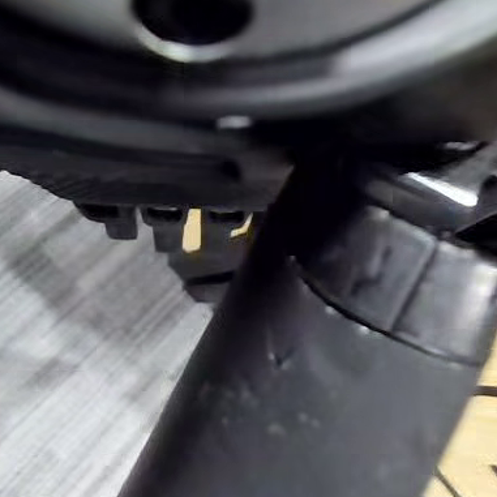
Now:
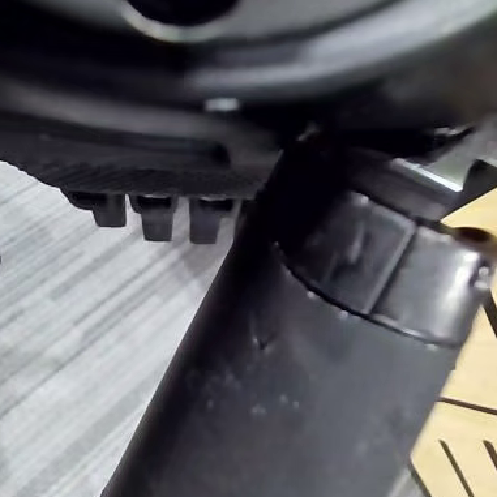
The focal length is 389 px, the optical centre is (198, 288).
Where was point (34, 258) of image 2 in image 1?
[26, 472]
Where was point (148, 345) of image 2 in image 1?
out of view
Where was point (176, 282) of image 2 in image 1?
hidden
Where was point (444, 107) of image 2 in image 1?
on the gripper
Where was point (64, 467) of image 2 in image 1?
out of view
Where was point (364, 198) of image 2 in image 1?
moved
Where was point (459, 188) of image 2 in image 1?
moved
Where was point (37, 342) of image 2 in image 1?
out of view
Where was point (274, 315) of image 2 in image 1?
moved
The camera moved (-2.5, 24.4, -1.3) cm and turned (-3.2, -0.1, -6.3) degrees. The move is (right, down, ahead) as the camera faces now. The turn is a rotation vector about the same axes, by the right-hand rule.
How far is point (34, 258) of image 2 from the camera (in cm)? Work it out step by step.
Match in image 1: (26, 472)
Lens distortion: small
With the camera's turn undone = (26, 472) rotated by (3.2, 0.1, 6.3) degrees = (13, 427)
Disparity in y = 427 − 258 = 169 px
Pixels from centre = 427 − 288 = 139 px
Depth = (focal length × move down − pixels from centre × move ahead) ÷ disparity = (389 × 24.4 − 139 × (-1.3)) ÷ 169 = (9491.6 − (-180.7)) ÷ 169 = 9672.3 ÷ 169 = 57.2 cm
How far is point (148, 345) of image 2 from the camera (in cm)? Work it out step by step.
Match in image 1: out of view, so can't triangulate
Depth ≈ 65.9 cm
